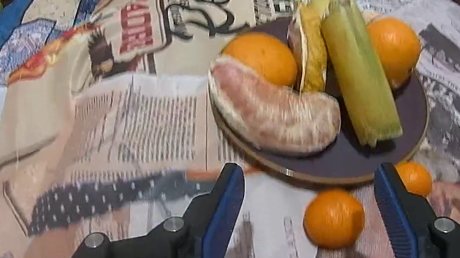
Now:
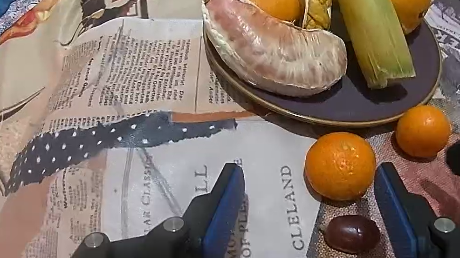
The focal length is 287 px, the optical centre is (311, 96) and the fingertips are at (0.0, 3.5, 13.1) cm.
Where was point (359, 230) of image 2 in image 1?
out of view
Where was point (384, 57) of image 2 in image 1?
[374, 119]
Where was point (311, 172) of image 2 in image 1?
[309, 225]
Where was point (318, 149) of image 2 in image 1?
[315, 207]
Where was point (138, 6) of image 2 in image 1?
[146, 61]
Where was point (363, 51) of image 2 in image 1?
[355, 112]
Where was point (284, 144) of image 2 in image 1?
[286, 199]
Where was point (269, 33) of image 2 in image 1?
[270, 102]
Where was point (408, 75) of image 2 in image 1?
[396, 134]
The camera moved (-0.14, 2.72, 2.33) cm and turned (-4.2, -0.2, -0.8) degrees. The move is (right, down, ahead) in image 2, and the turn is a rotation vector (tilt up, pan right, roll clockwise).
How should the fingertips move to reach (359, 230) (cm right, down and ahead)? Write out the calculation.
Match in image 1: out of view, so can't triangulate
Depth by eye: about 12.7 cm
Right of the camera: about 2.3 cm
Down from the camera: about 6.5 cm
From the fingertips = (right, down, depth) - fingertips = (2.3, 6.5, 12.7) - (0.0, 3.5, 13.1) = (2.3, 3.0, -0.4) cm
Would the fingertips close on that exact spot? no
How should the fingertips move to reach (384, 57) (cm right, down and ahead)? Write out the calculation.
Match in image 1: (374, 119)
Lens distortion: small
Corrected for the turn = (374, 119) rotated by (4.2, 0.2, 0.8) degrees = (375, 99)
Shift in y = 99 - 57 = 42 px
Pixels from centre = 99 - 96 = 3 px
Depth = (focal length * move down - pixels from centre * move ahead) / shift = (287 * 2.72 - 3 * 2.33) / 42 = (780.64 - 6.99) / 42 = 773.65 / 42 = 18.4 cm
Right of the camera: about 4.9 cm
Down from the camera: about -2.6 cm
From the fingertips = (right, down, depth) - fingertips = (4.9, -2.6, 18.4) - (0.0, 3.5, 13.1) = (4.9, -6.1, 5.3) cm
Would the fingertips close on that exact spot? no
